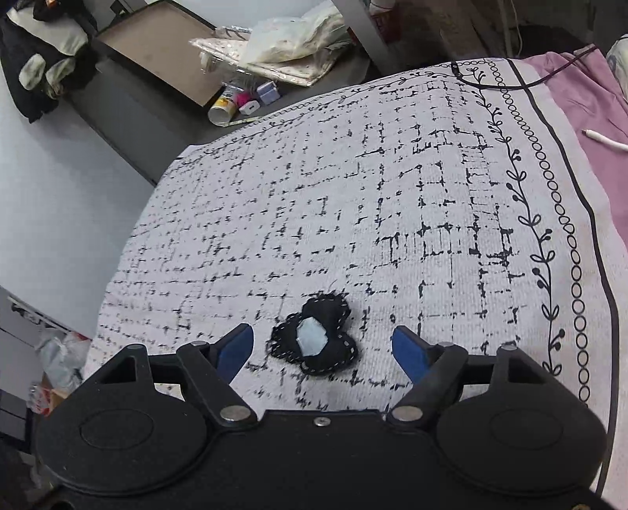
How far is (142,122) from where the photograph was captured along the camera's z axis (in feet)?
3.463

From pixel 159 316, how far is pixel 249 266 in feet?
0.493

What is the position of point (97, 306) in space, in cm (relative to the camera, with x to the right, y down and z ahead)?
(-109.3, 23.3, 111.0)

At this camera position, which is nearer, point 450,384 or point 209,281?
point 450,384

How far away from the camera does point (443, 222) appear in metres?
0.204

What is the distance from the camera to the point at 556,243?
0.511 ft

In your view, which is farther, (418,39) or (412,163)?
(418,39)

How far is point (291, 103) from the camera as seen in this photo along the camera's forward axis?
51.9 centimetres

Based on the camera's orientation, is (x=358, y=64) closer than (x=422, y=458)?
No

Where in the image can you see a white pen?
(605, 141)

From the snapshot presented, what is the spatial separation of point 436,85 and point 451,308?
267 mm

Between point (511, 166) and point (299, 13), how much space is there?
800mm

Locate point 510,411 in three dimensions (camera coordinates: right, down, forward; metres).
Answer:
(0.042, 0.034, 0.049)

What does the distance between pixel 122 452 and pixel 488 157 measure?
282 millimetres

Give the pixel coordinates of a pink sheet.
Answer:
[589,98]

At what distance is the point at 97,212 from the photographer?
3.729 ft

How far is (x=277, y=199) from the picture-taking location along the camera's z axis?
1.055 feet

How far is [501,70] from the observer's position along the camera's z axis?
258 millimetres

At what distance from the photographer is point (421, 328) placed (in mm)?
173
